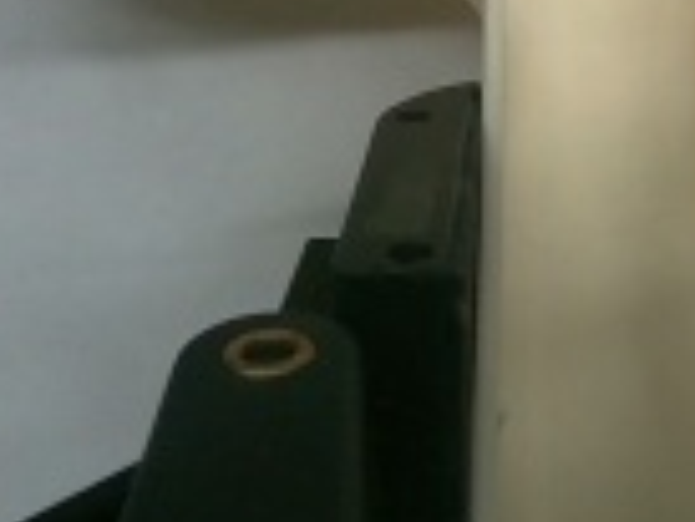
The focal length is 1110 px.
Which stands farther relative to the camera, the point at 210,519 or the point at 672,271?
the point at 672,271

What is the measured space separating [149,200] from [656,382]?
0.273 ft

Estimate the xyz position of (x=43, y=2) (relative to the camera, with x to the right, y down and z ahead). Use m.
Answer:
(-0.045, -0.039, 0.172)

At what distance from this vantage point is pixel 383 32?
0.156m

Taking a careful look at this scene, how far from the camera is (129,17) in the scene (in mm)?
167

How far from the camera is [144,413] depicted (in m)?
0.139

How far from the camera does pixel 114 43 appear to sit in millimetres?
166

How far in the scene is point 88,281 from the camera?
0.149 m

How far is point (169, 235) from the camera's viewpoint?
0.149 m

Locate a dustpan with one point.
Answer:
[611,43]

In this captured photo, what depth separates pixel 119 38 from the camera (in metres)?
0.166

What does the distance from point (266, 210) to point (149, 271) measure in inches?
0.65

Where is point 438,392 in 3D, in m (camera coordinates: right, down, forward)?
(0.006, 0.009, 0.074)

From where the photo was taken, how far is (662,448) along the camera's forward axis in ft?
0.285
